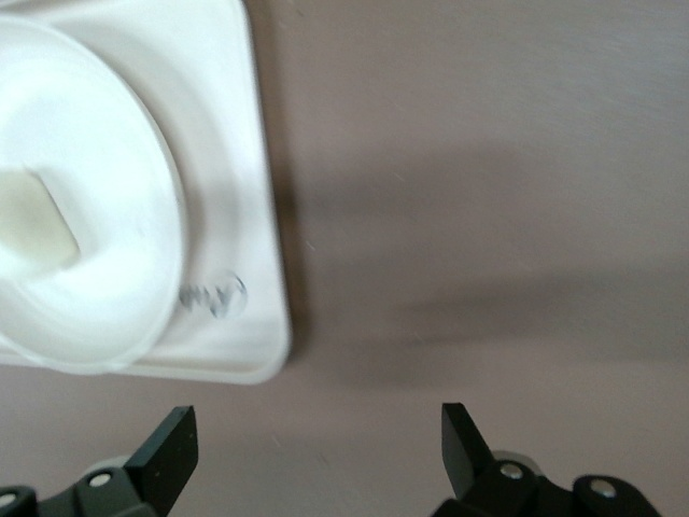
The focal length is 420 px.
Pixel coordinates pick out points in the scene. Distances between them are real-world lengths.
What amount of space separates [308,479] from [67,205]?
232 millimetres

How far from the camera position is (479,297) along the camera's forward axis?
20.5 cm

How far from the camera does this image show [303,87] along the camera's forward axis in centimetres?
20.1

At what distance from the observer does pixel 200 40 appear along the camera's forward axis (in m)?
0.204

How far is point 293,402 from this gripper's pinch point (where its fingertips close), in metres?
0.097

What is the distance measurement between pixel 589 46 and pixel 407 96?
7.4cm

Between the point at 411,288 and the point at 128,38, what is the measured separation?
0.197 metres

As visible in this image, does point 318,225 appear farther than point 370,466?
No

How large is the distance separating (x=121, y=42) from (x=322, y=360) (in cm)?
20.4

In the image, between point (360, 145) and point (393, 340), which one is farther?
point (393, 340)

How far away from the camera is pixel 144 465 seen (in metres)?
0.113

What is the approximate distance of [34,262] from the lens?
0.240 meters

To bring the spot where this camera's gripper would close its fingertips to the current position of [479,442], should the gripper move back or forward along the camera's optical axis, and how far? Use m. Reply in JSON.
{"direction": "back", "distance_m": 0.044}

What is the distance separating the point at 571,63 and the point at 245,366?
226 millimetres

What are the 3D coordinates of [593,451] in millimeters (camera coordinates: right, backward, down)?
(125, -209, 97)

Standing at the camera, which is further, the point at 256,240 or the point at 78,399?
the point at 78,399

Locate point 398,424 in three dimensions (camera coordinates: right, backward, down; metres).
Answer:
(0.030, -0.237, 0.094)

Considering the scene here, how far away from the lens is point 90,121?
0.778 ft

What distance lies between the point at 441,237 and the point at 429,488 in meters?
0.151

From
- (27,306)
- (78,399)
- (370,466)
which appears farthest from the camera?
(78,399)

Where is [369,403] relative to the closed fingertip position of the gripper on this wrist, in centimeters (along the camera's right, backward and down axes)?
(2.4, -7.5, 2.2)

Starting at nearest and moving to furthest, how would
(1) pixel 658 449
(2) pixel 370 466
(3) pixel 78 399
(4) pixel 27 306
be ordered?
(1) pixel 658 449, (2) pixel 370 466, (4) pixel 27 306, (3) pixel 78 399

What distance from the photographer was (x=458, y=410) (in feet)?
0.457

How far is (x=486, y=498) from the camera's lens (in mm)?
94

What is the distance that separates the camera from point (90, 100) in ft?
0.766

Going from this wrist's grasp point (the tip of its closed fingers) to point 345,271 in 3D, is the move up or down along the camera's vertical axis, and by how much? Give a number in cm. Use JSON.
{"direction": "up", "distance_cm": 5.4}

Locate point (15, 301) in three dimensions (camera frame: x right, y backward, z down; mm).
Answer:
(-234, -292, 29)
